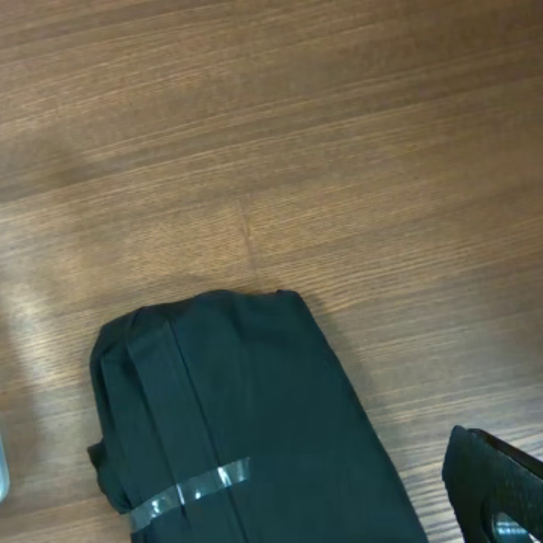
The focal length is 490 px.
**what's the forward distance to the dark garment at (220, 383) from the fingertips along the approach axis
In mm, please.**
183 millimetres.

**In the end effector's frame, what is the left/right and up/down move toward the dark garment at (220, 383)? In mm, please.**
2 millimetres left / 125 millimetres down.

